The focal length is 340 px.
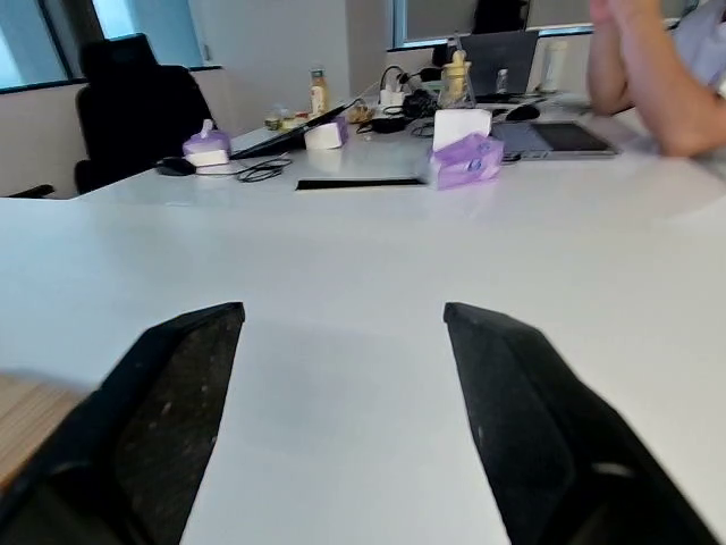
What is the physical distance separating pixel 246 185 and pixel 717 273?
2.298 feet

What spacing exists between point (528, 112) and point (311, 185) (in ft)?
2.338

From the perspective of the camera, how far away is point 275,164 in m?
0.814

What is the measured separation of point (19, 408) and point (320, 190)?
0.514 meters

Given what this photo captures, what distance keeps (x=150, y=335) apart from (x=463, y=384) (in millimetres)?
76

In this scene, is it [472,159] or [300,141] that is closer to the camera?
[472,159]

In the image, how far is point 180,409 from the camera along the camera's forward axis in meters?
0.068

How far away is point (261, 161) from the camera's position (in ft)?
2.731

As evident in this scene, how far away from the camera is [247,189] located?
0.675m

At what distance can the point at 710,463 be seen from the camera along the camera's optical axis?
0.187m

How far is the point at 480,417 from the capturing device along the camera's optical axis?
0.267 feet

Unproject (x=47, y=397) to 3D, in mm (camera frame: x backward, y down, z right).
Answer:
(-239, 74, -215)

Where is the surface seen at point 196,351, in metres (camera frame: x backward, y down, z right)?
(-0.075, 0.013, -0.034)

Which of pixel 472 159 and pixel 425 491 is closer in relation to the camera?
pixel 425 491

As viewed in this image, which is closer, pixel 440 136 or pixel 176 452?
pixel 176 452

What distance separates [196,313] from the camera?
8.4 cm

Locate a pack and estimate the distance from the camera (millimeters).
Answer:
[465,159], 564 millimeters

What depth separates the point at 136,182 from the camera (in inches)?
30.57
